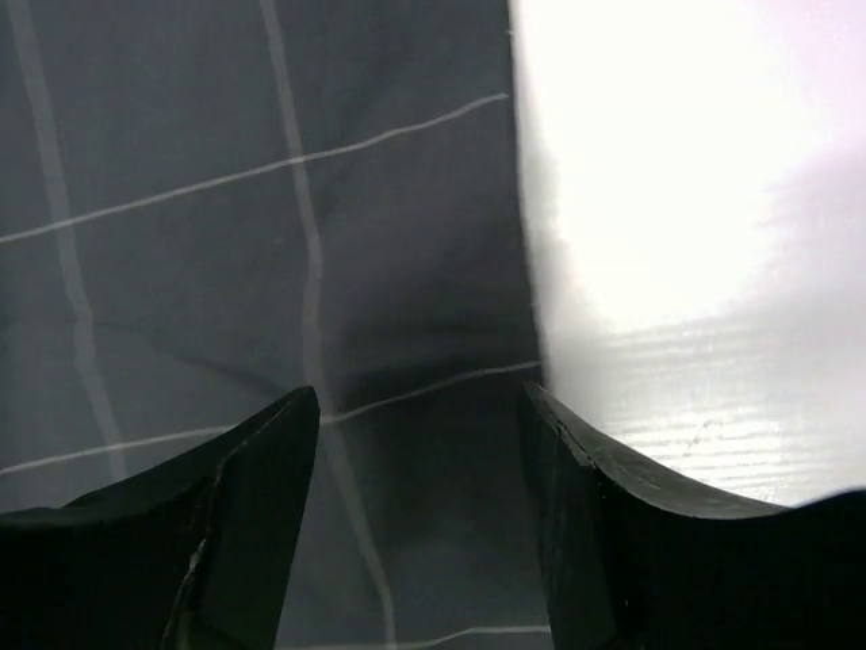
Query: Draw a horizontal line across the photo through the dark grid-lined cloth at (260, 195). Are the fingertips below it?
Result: Yes
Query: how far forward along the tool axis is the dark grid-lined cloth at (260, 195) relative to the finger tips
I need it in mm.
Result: Approx. 70 mm
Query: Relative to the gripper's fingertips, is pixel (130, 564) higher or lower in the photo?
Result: Lower
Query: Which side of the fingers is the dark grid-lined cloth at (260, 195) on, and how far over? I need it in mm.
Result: Left 54 mm
